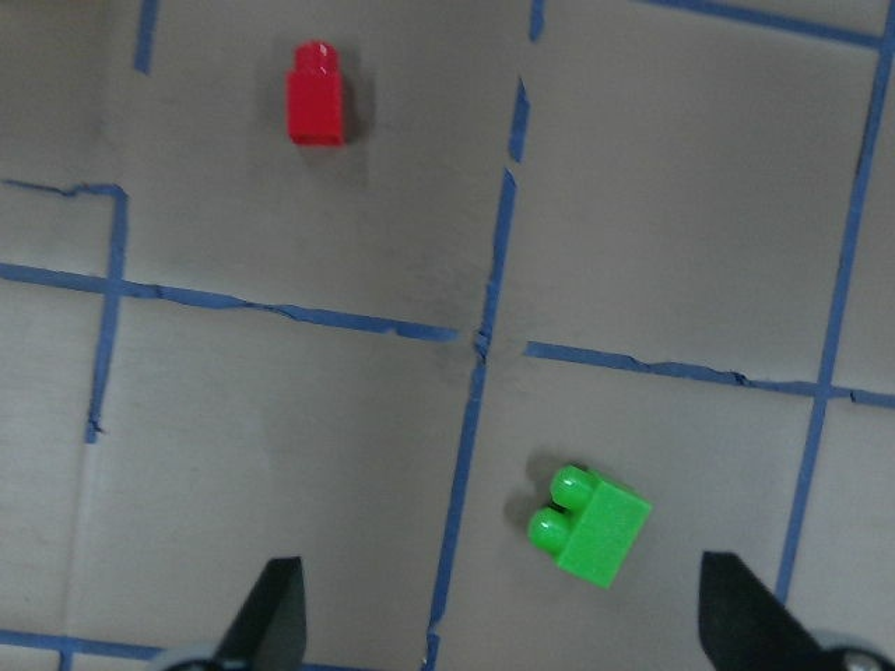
lateral and vertical TCP move to the red block at (315, 80): Left: 91 millimeters, up: 181 millimeters
left or right from the gripper to the green block at (589, 537): Right
tool tip to the green block at (589, 537) along axis: 243 millimeters
